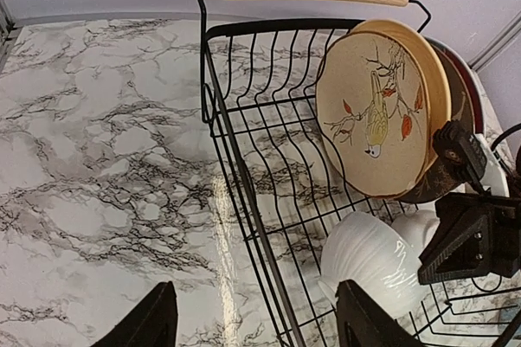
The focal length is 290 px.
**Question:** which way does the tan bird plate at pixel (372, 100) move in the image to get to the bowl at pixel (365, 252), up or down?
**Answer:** down

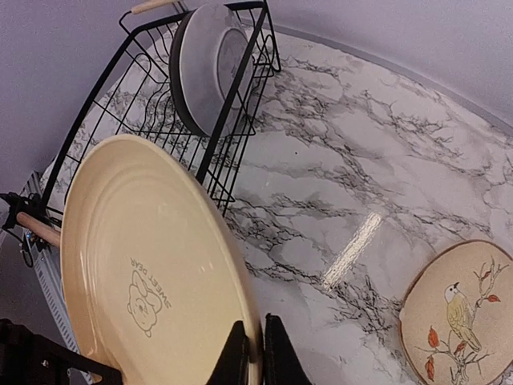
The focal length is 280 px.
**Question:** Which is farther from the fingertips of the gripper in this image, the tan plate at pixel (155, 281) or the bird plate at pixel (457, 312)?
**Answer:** bird plate

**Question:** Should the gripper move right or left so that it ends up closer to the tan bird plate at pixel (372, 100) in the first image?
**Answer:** right

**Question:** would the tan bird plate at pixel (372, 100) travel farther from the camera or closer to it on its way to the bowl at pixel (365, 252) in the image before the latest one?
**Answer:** closer

